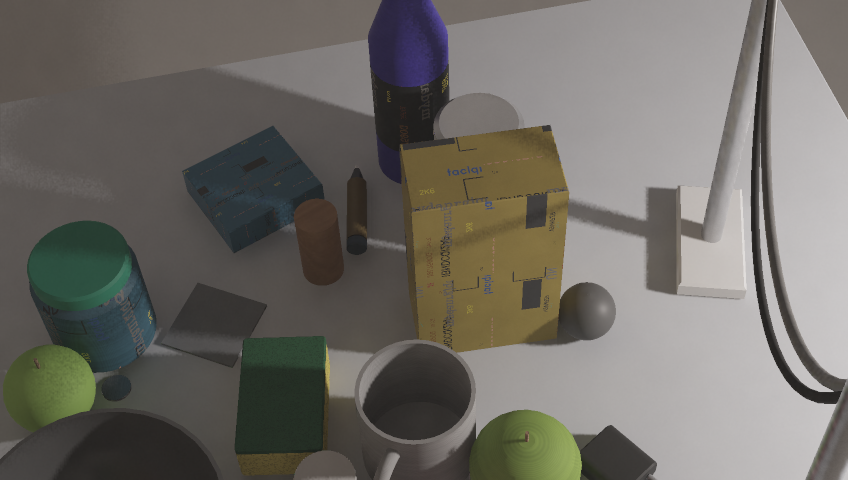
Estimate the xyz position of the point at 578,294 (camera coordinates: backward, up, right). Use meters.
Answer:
(-0.967, -0.040, 0.112)

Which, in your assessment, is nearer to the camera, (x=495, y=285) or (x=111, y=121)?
(x=495, y=285)

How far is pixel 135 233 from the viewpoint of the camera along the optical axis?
106.7cm

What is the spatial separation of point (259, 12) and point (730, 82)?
1.552 m

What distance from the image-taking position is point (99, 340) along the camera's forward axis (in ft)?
3.115

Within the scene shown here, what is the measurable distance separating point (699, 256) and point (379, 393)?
27.4cm

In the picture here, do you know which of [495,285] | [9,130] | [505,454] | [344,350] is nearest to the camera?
[505,454]

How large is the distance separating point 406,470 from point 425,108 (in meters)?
0.288

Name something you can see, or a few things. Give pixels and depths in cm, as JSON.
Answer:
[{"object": "ball", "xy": [586, 311], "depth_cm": 96.1}, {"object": "cylinder", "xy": [319, 241], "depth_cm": 98.6}]

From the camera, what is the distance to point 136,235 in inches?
41.97

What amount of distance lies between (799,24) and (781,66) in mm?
1412

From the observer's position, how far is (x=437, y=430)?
945mm

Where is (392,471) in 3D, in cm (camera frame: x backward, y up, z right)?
(-85.7, -14.9, -2.0)

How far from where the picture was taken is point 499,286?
92.9 cm

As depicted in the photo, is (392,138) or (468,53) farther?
(468,53)

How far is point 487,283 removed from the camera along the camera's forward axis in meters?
0.924

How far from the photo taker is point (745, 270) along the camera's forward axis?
3.316 feet

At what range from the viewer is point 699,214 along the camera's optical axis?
1.043 metres
